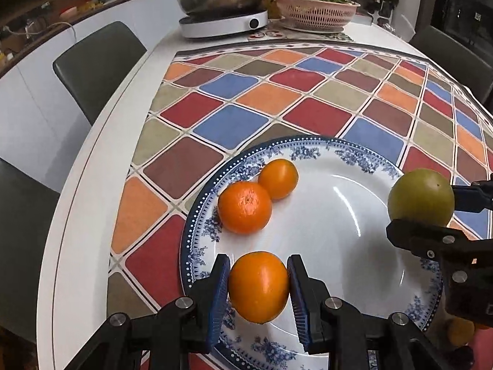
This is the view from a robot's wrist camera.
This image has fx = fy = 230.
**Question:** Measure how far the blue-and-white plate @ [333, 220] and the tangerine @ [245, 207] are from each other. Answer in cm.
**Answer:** About 7.5 centimetres.

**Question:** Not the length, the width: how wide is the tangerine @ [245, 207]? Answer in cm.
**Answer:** About 3.9 centimetres.

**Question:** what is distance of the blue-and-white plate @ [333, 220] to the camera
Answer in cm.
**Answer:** About 17.8 centimetres.

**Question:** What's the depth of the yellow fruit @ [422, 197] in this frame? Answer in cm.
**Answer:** About 10.6 centimetres.

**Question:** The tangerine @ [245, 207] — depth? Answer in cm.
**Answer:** About 15.3 centimetres.

